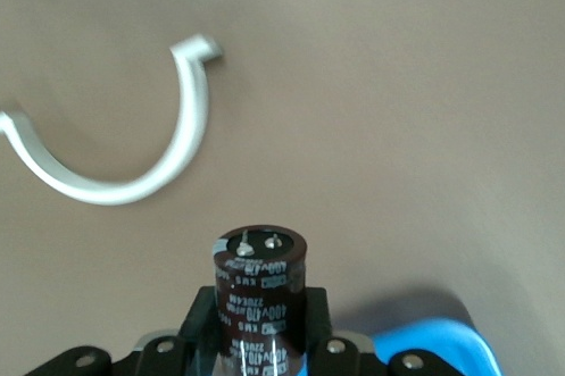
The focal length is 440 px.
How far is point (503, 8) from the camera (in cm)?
29.2
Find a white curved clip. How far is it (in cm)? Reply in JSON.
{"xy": [111, 192], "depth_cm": 33.9}
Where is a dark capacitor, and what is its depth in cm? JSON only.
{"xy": [260, 303], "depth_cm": 13.6}
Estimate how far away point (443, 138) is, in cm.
31.5
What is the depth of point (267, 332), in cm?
13.9
